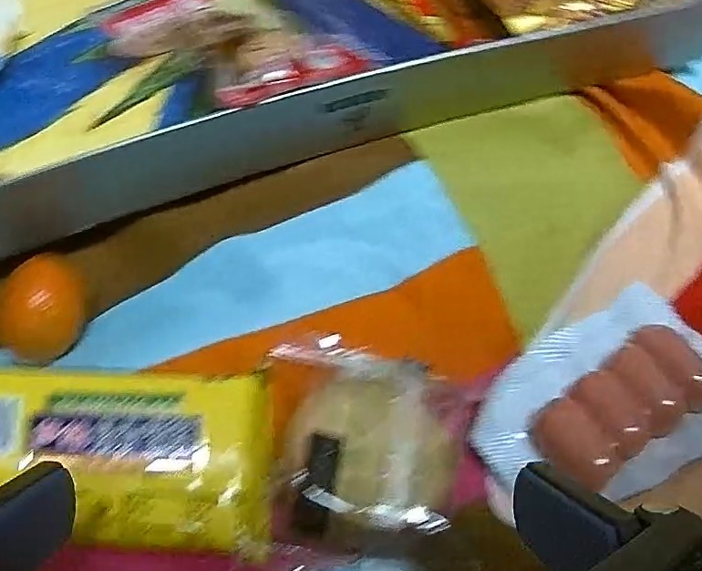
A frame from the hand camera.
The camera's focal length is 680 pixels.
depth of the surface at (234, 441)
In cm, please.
The depth is 18.1 cm.
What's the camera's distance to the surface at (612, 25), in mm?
It's roughly 247 mm from the lens.
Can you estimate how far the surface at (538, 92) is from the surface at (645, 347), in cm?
Roughly 11.4 cm.
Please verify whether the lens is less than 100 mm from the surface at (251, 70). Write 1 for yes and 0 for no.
0
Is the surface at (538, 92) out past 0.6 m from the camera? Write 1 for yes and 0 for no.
0
